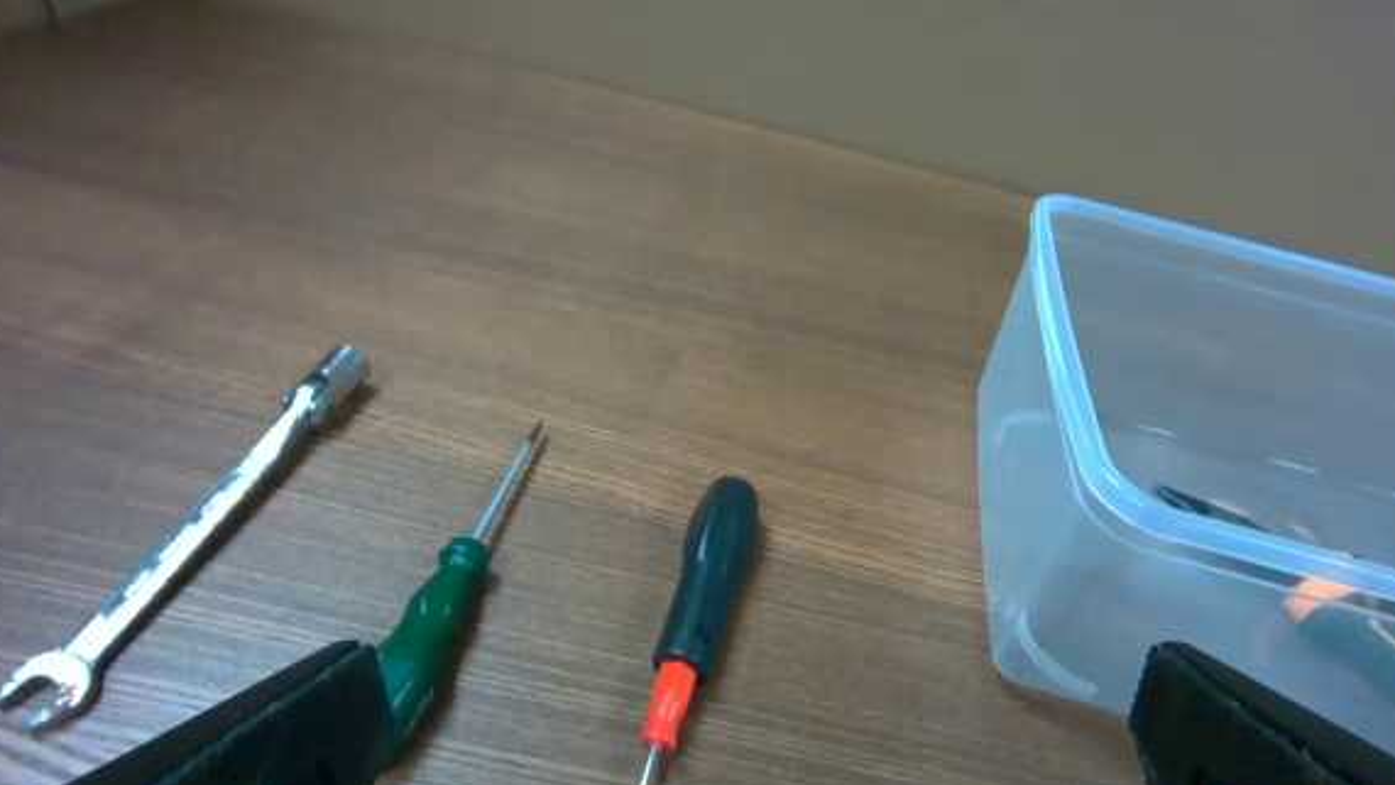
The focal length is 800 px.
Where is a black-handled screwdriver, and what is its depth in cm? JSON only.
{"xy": [725, 522], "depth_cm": 26.9}
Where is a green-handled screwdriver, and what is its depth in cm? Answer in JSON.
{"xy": [419, 644], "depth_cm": 22.0}
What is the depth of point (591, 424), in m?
0.315
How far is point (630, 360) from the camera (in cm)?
35.0
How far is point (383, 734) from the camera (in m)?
0.096
